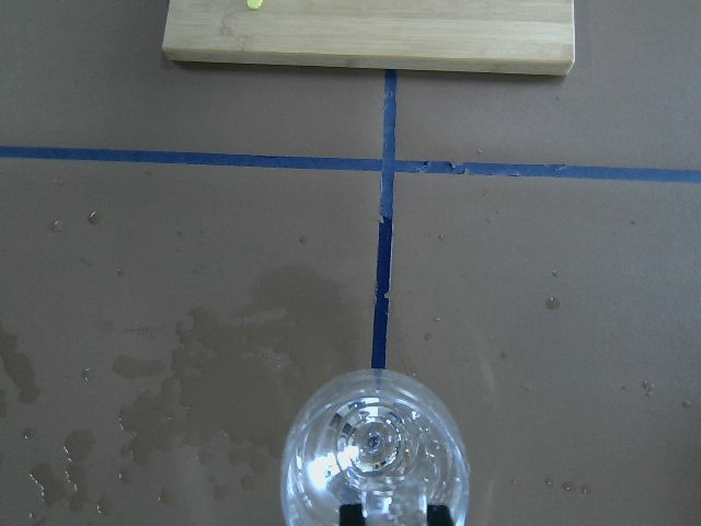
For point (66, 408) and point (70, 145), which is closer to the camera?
point (66, 408)

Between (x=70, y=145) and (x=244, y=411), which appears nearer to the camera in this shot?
(x=244, y=411)

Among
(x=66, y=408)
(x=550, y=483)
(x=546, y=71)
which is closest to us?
(x=550, y=483)

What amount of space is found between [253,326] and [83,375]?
13.2 cm

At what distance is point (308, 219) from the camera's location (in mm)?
395

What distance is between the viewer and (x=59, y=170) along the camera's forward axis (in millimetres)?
413

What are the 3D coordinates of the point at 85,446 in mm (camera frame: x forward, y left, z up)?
(368, 193, -135)

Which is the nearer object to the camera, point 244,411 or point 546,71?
point 244,411

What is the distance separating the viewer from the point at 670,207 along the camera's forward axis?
1.259 feet

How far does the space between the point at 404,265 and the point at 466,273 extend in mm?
46

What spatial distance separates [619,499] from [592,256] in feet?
0.556

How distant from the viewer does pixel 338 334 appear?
0.376m

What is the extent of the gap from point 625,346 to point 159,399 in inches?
13.45

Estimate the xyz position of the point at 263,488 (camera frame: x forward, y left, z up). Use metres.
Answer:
(0.356, 0.062, -0.160)

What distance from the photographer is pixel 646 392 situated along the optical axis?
0.358m

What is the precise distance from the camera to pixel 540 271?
0.379 metres

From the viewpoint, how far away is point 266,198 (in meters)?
0.400

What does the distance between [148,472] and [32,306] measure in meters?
0.157

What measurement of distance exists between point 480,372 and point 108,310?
0.283 meters

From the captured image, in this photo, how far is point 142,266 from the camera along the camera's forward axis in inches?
15.49

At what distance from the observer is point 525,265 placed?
38.0cm

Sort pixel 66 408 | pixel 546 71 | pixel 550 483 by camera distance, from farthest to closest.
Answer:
pixel 546 71
pixel 66 408
pixel 550 483

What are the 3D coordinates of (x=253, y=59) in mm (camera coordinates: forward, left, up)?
(415, 81, 165)
